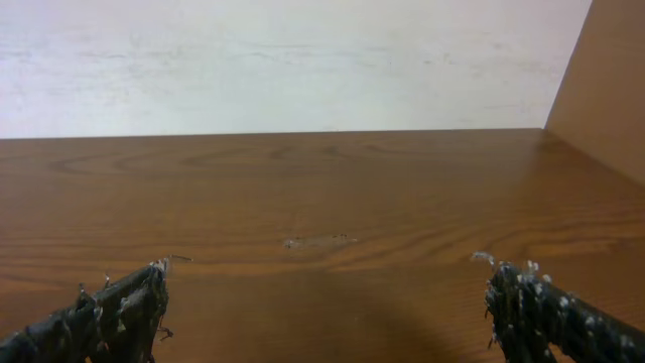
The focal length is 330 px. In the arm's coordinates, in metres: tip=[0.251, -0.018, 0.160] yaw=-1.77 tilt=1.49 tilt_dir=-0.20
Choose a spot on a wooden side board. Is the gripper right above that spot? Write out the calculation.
Wooden side board: pixel (435, 195)
Where the gripper would land: below the image
Offset right in the image ~ 0.161 m
Offset up in the image ~ 0.325 m
Image right, in the arm's axes = (cos(yaw), sin(yaw)) = (cos(-1.77), sin(-1.77)) = (-0.198, -0.980)
Image up, in the arm's axes = (-sin(yaw), cos(yaw)) = (0.980, -0.198)
Move = offset right * image right + offset up * image up = 0.161 * (-0.198, -0.980) + 0.325 * (0.980, -0.198) = (0.287, -0.222) m
Target = tip + move = (0.251, -0.018) + (0.287, -0.222) = (0.538, -0.240) m
Distance to move = sqrt(0.287**2 + (-0.222)**2) = 0.363 m
Lined up (within 0.02 m)? 0.363 >= 0.02, so no
